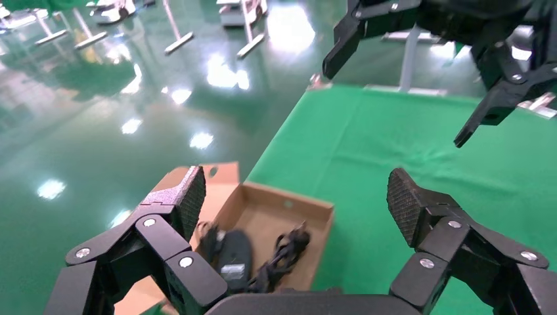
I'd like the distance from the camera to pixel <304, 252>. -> 45 cm
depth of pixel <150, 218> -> 11 cm
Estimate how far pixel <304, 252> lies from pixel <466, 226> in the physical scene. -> 37 cm
